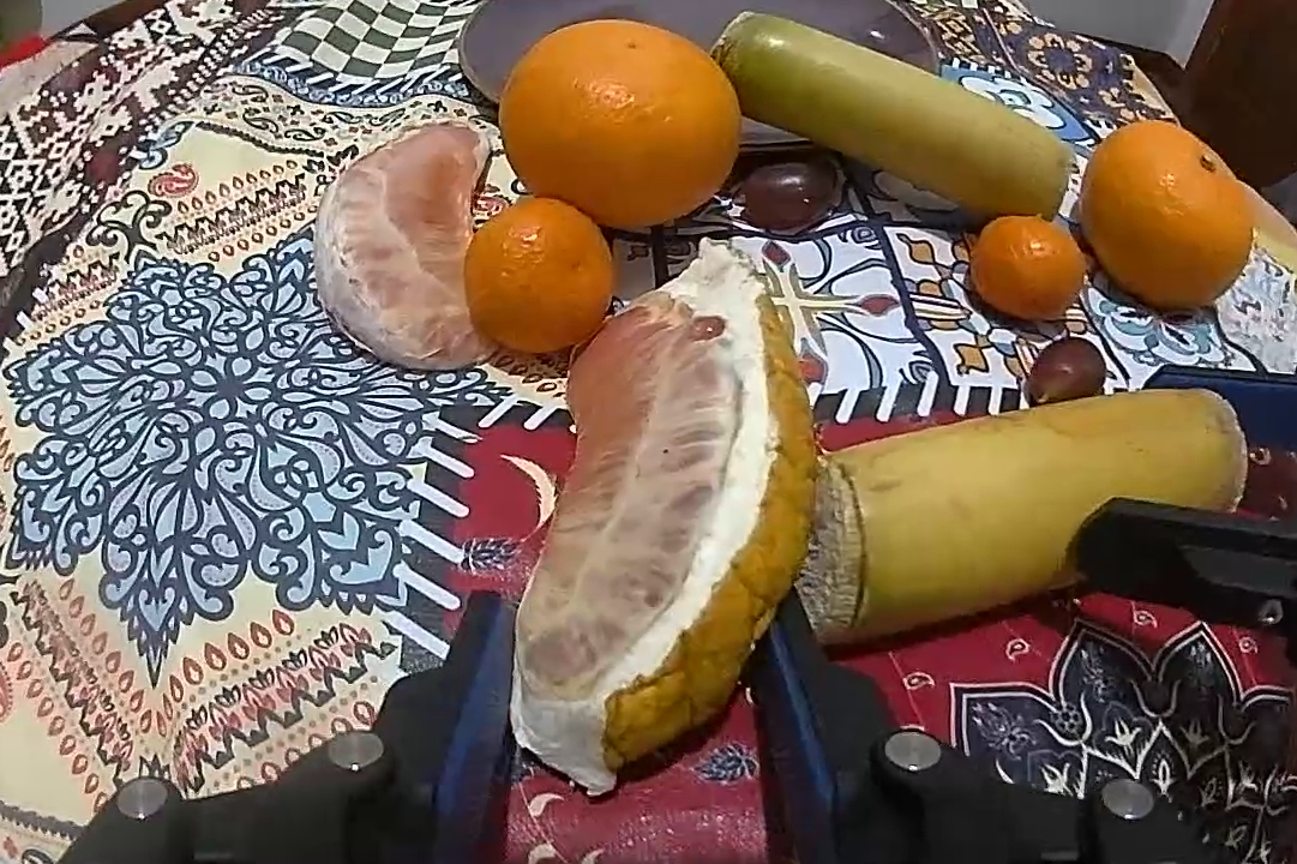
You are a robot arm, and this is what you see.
quick one: in the image, would the patchwork cloth located at (126, 520) go down or up to get to the peeled citrus segment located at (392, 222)?
up
From the camera's view, to reach the patchwork cloth located at (126, 520), which way must the small orange located at (539, 270) travel horizontally?
left
To get to the peeled citrus segment in this view, which way must the patchwork cloth located at (126, 520) slide, left or right?
right
Estimate the width of the small orange located at (539, 270): is it below 7.1 cm? (yes/no)
yes
From the patchwork cloth located at (126, 520), is the small orange located at (539, 270) down or up in the frame?
up
